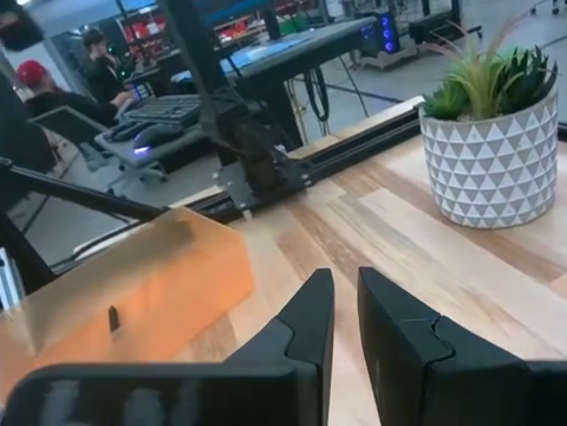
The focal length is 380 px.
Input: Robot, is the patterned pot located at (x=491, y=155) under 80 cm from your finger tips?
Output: Yep.
